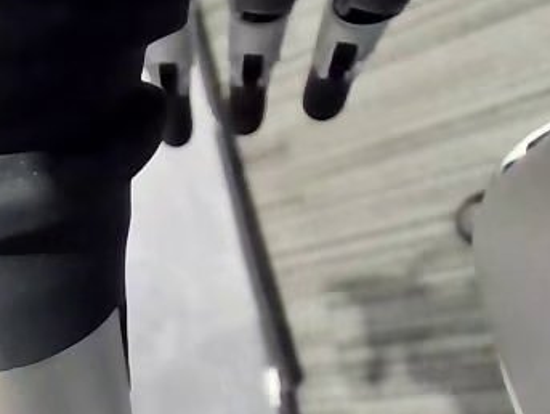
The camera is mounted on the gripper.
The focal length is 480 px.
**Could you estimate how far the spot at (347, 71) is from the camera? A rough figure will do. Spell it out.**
Seventeen centimetres

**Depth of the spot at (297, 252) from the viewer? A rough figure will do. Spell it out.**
Sixty-four centimetres

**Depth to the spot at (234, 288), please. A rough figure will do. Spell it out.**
Fifty-seven centimetres

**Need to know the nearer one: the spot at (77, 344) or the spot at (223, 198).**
The spot at (77, 344)

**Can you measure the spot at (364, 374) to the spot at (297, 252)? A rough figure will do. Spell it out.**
Sixteen centimetres

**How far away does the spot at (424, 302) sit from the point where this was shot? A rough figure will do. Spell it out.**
Sixty centimetres

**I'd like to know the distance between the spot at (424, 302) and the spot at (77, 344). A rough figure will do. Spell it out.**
Fifty-seven centimetres

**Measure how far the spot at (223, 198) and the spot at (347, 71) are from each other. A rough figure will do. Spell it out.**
Forty-six centimetres

